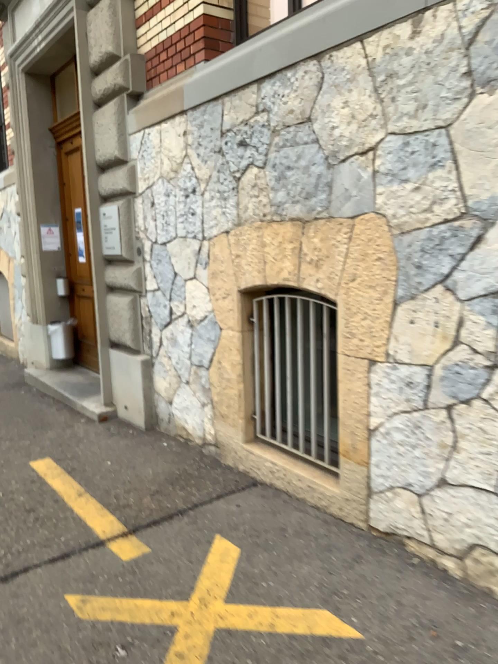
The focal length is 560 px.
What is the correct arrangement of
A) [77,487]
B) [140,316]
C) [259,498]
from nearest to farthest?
[259,498], [77,487], [140,316]

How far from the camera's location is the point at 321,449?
351 cm

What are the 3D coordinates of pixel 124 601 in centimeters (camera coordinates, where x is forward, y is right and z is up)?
(233, -52, -116)

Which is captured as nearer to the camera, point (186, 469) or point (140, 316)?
point (186, 469)

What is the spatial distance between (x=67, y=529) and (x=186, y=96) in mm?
2680

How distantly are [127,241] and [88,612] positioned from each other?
119 inches

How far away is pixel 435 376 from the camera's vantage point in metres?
2.32

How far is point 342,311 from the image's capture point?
2.72 metres

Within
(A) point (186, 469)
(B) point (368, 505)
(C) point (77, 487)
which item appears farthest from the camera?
(A) point (186, 469)

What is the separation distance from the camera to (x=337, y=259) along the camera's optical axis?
271 centimetres

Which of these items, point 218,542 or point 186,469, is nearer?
point 218,542

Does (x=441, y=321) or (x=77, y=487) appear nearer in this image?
(x=441, y=321)

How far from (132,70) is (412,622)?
4.12 meters

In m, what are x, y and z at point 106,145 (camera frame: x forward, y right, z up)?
(4.80, -1.22, 1.54)

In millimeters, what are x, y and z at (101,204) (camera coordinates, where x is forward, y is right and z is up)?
(4957, -1302, 1063)

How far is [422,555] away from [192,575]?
1.04m

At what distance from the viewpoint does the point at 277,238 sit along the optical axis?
3.08 m

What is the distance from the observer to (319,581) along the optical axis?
94.6 inches

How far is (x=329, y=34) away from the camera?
8.50 ft

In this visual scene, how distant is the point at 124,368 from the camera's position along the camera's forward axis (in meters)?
4.75

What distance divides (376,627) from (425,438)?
2.52 ft

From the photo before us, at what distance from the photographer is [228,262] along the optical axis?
3482mm

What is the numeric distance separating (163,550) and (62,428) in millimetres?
2463
